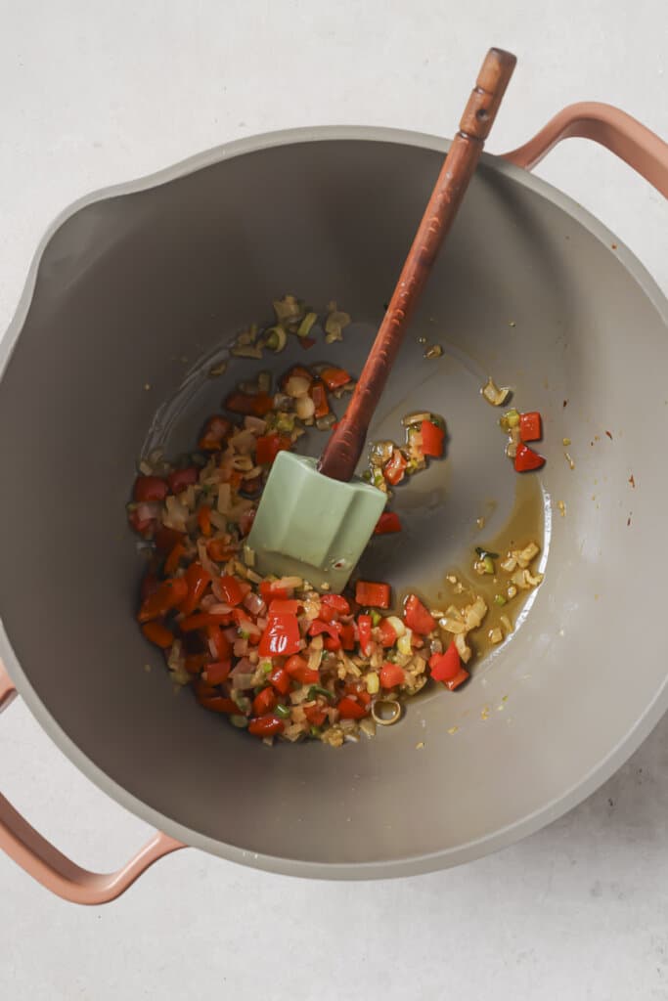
- Pixel (198, 250) is how far from the camera? (Unit: millimeters)
- 552 millimeters.
- So is the spatula further from the camera than 230 millimeters, would you say? Yes or no?
- Yes.
- Does the wooden spatula handle at (418, 262) fall at a range of less than 900 millimeters from the camera? Yes or no?
- Yes.
